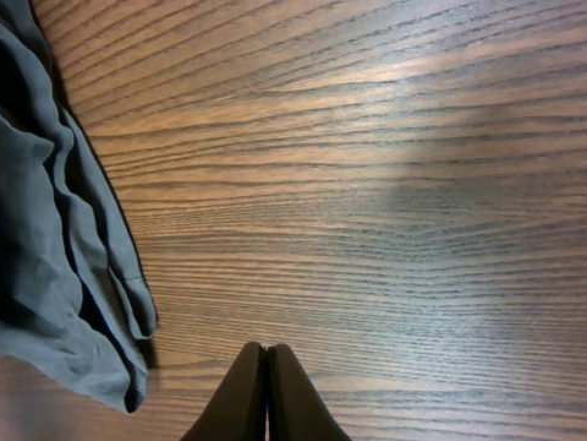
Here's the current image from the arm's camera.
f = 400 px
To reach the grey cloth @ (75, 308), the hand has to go left.
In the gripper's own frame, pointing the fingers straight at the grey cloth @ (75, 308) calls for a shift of 5 in to the left and 4 in down.
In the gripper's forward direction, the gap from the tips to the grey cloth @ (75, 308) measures 6 in.
